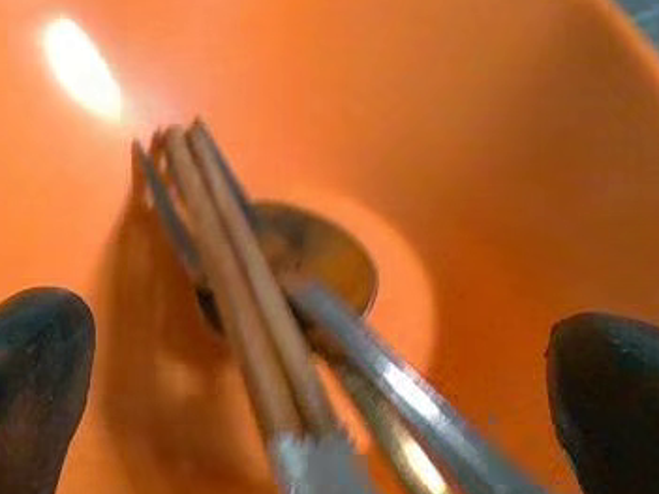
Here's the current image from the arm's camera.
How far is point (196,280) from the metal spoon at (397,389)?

about 0.062 metres

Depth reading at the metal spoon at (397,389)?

about 0.135 metres

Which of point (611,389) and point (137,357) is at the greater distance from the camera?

point (137,357)

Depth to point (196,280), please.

about 0.176 metres

